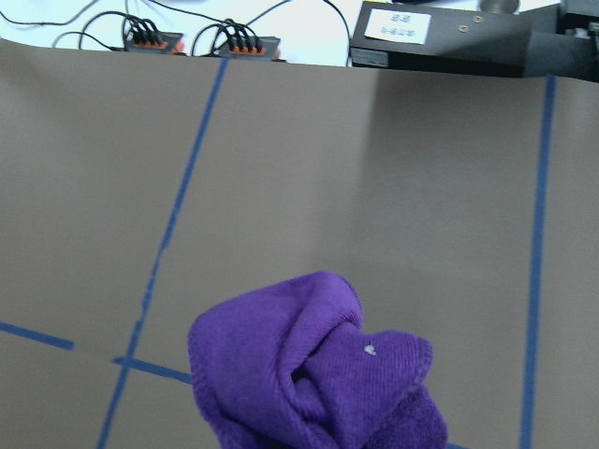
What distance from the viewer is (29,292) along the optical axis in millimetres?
527

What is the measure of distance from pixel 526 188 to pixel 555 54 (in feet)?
0.709

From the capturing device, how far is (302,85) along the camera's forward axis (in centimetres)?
54.8

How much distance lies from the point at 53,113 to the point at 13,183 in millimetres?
113

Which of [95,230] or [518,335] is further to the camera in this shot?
[95,230]

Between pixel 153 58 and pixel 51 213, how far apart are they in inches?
9.97

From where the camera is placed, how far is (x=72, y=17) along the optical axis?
0.823m

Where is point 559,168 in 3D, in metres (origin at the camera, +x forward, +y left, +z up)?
(0.455, -0.272, 0.057)

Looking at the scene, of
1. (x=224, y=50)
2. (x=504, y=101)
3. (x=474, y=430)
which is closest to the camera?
(x=474, y=430)

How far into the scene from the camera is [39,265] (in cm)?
53.7

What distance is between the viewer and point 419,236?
46.0cm

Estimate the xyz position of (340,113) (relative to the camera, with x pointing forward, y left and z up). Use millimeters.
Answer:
(525, -48, 133)

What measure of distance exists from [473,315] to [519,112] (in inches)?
9.23

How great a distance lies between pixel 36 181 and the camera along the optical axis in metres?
0.581

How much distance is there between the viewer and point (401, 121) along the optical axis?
50.6cm

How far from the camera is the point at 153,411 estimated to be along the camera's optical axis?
0.453 meters

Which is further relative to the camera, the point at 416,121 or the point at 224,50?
the point at 224,50

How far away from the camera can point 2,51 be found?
672 millimetres

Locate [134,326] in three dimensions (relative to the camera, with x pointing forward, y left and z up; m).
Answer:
(0.487, 0.187, -0.117)

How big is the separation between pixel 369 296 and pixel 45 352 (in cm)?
37.6

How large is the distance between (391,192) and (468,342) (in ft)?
0.570

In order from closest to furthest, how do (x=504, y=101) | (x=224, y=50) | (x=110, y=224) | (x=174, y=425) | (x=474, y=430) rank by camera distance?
1. (x=474, y=430)
2. (x=174, y=425)
3. (x=504, y=101)
4. (x=110, y=224)
5. (x=224, y=50)

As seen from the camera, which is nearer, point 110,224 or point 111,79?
point 110,224
